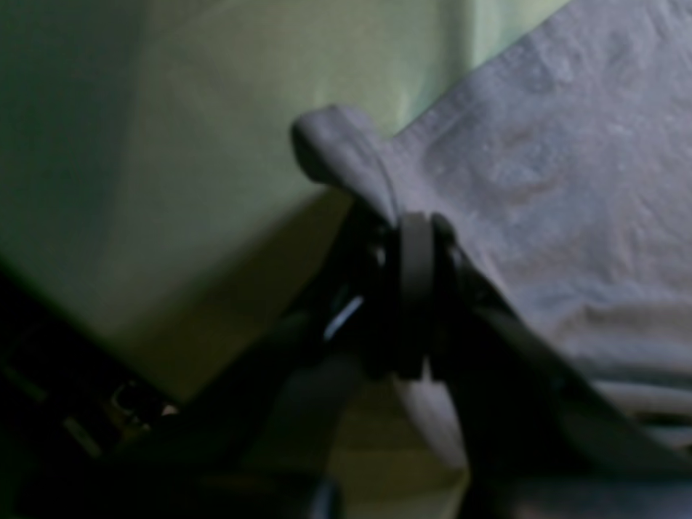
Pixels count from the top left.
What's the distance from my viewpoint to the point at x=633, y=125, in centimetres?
26.2cm
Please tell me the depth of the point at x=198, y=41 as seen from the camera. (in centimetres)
20.2cm
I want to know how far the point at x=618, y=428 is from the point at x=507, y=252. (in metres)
0.177m
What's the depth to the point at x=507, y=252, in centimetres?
21.7cm
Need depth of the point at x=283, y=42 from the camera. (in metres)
0.212m
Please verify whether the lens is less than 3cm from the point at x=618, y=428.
No
